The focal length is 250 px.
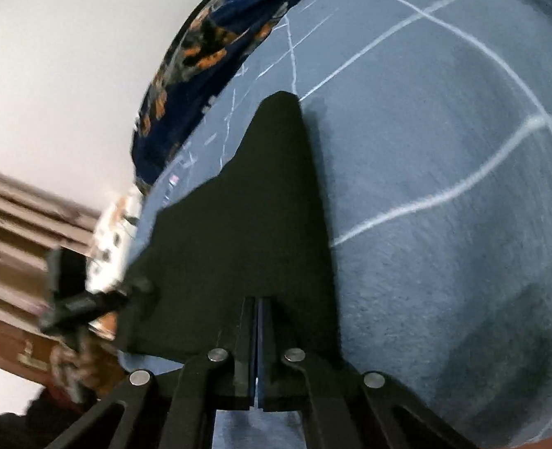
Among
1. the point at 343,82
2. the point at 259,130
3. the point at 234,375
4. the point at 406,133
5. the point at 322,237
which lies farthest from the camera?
the point at 259,130

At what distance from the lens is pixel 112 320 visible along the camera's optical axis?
27.87 inches

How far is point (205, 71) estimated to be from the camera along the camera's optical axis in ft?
1.367

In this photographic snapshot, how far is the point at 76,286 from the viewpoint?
278 mm

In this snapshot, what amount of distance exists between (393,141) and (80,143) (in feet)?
3.594

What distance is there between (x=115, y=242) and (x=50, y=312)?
0.675 meters

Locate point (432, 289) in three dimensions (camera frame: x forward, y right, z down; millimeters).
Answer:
(70, 52, 20)

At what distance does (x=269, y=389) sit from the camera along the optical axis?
6.2 centimetres

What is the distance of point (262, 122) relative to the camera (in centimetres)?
17.1

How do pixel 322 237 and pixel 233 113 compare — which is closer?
pixel 322 237

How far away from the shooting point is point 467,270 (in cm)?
6.2

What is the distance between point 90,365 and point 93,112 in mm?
811

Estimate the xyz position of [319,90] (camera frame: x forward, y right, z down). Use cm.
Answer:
(16.7, 3.2, -9.8)

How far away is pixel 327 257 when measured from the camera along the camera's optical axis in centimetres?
11.3

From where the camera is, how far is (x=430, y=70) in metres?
0.091

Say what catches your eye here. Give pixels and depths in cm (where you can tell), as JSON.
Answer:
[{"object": "pants", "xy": [248, 228]}, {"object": "sheet", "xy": [449, 206], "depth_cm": 7.3}]

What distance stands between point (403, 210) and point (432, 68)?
0.077 m

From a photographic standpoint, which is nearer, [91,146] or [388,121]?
[388,121]
